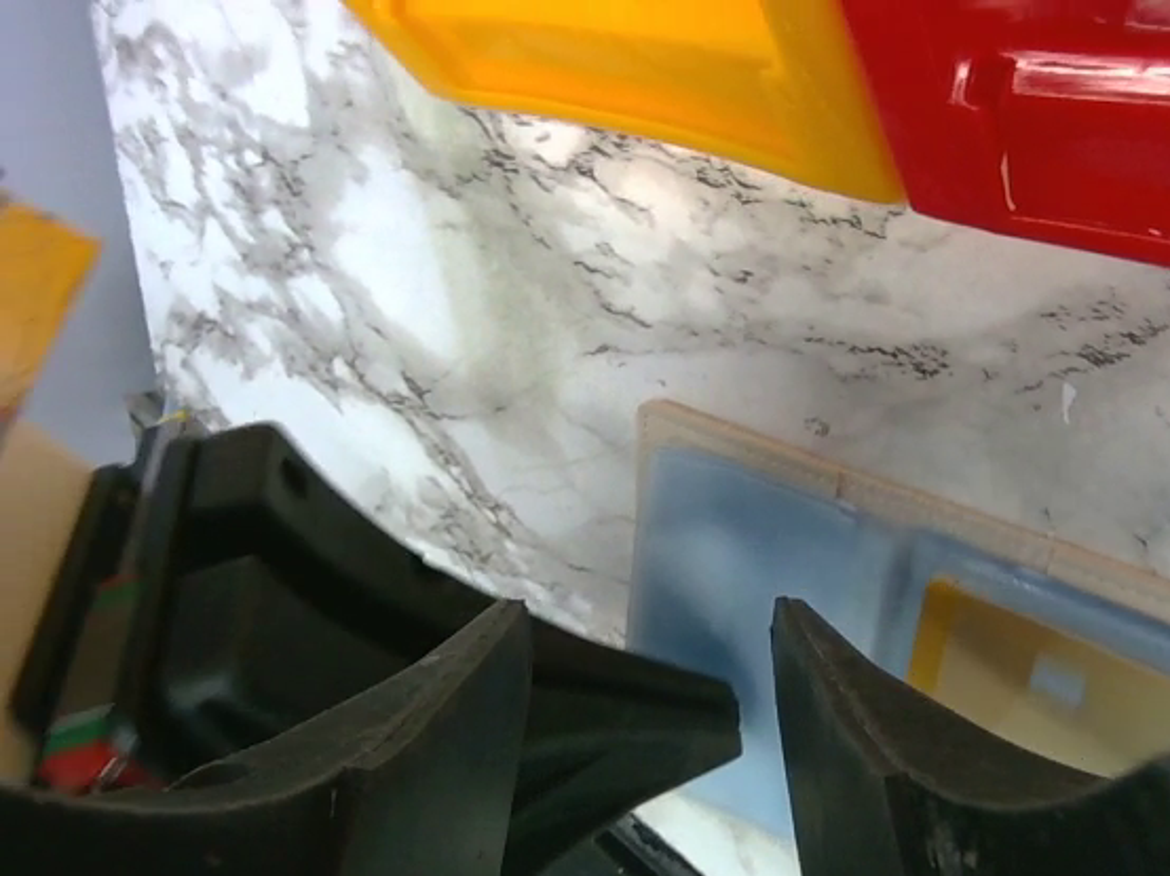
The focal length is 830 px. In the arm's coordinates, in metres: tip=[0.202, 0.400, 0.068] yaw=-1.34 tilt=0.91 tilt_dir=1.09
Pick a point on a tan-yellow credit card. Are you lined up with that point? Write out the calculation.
Tan-yellow credit card: pixel (1040, 687)
Spot straight below the gripper: (813, 544)
Offset right in the picture ≈ 0.052 m
Offset up in the picture ≈ -0.015 m
Picture right, in the arm's axes = (cos(yaw), sin(yaw)) = (cos(-1.34), sin(-1.34)) = (0.229, -0.973)
Picture up, in the arm's axes = (-sin(yaw), cos(yaw)) = (0.973, 0.229)
Move = offset right × picture right + offset up × picture up = 0.052 × (0.229, -0.973) + (-0.015) × (0.973, 0.229) = (-0.003, -0.054) m
Target = tip + move = (0.202, 0.400) + (-0.003, -0.054) = (0.199, 0.346) m
Length of the move = √((-0.003)² + (-0.054)²) = 0.054 m
Lined up (within 0.02 m)? 0.054 ≥ 0.02, so no
